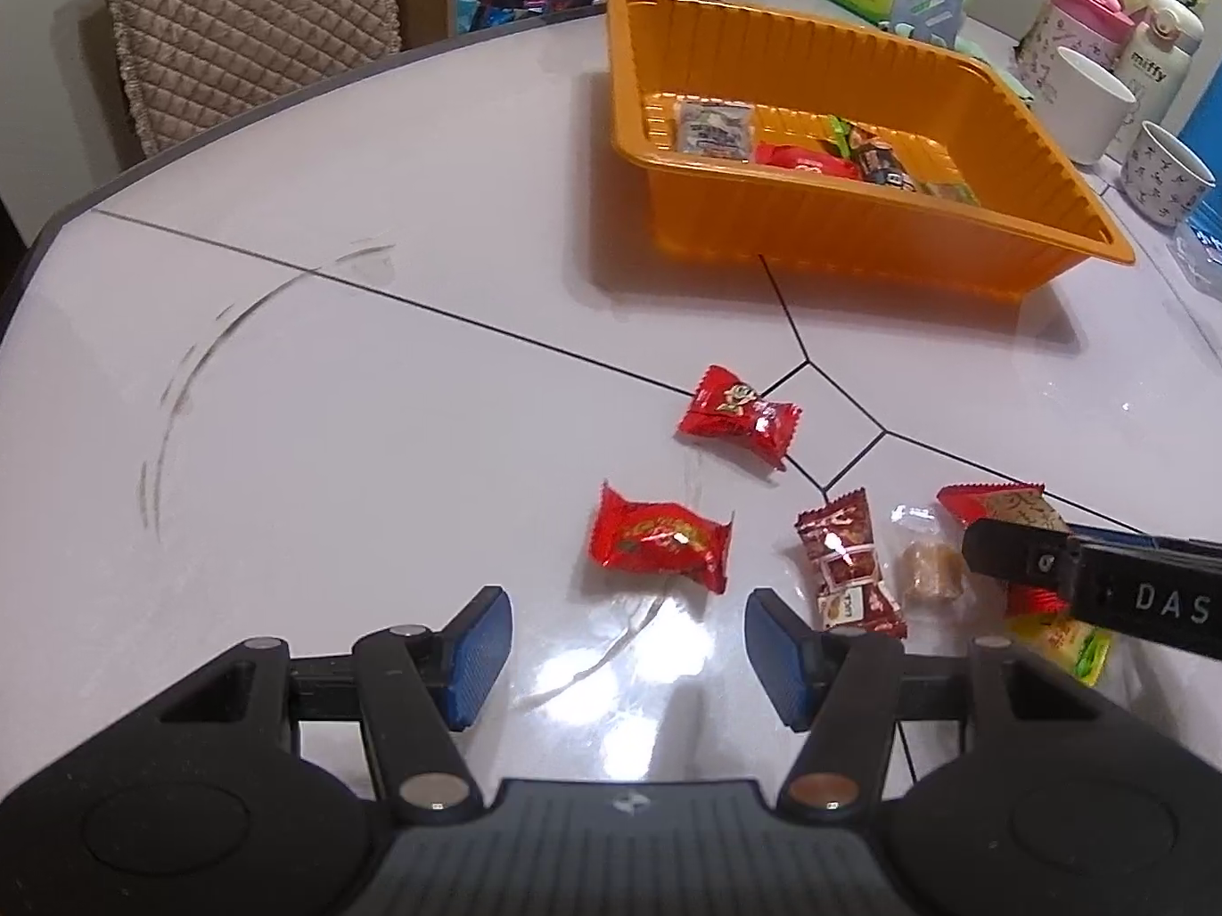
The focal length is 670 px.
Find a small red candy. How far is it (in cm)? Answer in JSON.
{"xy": [724, 408], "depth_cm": 24.2}
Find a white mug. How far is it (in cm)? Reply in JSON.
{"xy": [1080, 102], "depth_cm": 40.9}
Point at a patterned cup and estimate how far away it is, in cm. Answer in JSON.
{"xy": [1164, 178], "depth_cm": 39.7}
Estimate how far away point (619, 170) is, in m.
0.339
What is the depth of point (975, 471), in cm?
26.1
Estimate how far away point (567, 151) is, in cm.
34.5
